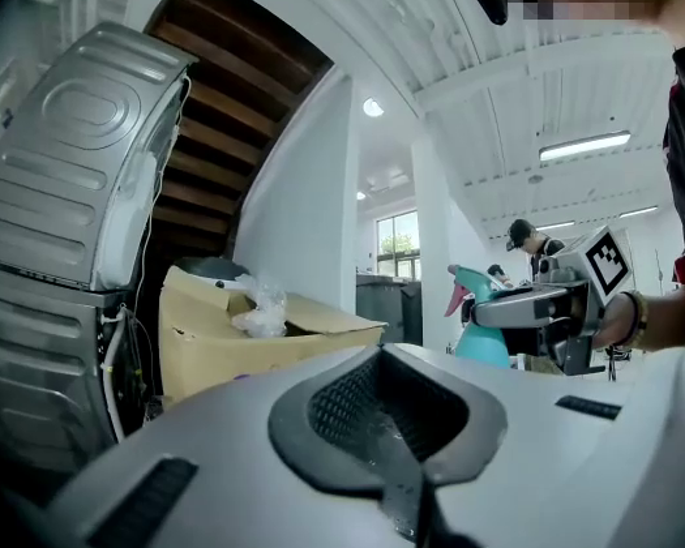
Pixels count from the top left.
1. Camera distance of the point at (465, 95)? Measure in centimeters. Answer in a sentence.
Measured from the camera, the point at (465, 95) is 104.3 cm away.
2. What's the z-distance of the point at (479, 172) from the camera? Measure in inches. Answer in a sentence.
The camera sees the point at (479, 172) at a depth of 89.8 in.
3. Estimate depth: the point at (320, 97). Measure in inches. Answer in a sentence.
The camera sees the point at (320, 97) at a depth of 51.8 in.
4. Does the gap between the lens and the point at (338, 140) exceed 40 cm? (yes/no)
Yes.
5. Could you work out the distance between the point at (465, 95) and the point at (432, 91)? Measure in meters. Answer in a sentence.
From the point at (465, 95) to the point at (432, 91) it is 0.289 m.
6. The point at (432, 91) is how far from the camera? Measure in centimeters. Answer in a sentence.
In camera coordinates, the point at (432, 91) has a depth of 115.8 cm.
